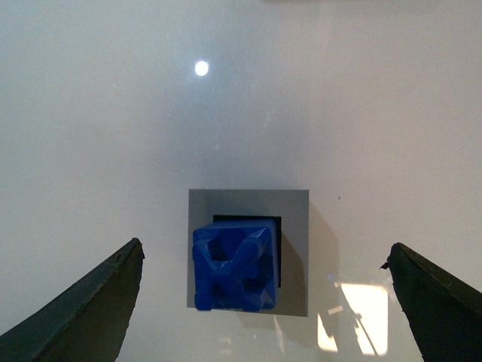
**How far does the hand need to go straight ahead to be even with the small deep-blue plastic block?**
~2.8 cm.

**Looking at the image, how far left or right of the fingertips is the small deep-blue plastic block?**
0.8 cm left.

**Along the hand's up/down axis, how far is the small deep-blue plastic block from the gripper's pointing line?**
4.1 cm down.

